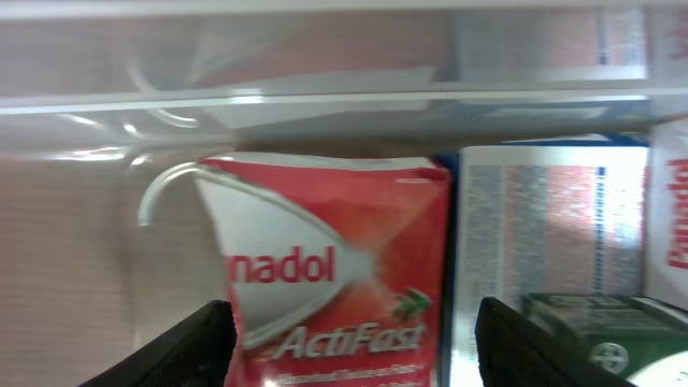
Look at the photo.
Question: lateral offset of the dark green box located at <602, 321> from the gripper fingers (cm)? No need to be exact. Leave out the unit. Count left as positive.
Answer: -6

